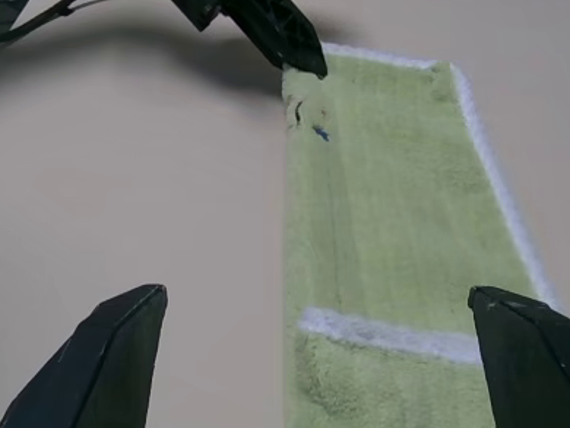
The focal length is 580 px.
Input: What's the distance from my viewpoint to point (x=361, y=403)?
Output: about 20.0cm
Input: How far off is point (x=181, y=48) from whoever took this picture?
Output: about 39.7cm
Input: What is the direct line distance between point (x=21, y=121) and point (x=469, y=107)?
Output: about 26.9cm
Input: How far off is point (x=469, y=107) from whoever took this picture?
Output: about 37.9cm
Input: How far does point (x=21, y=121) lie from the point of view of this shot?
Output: about 31.1cm
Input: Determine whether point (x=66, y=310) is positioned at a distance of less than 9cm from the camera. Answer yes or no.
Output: no
